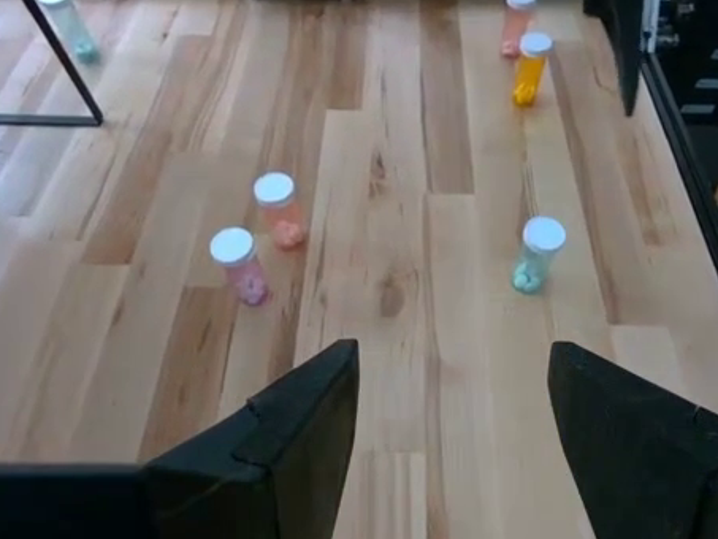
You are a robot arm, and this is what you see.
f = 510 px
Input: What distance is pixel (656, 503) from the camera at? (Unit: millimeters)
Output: Approximately 64 mm
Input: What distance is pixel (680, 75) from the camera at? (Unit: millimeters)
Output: Approximately 644 mm
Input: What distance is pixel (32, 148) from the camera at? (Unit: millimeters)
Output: Approximately 482 mm
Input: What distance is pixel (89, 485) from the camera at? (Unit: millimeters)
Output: Approximately 36 mm
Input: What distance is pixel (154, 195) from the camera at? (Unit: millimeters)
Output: Approximately 443 mm
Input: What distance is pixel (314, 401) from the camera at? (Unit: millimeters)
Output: Approximately 76 mm
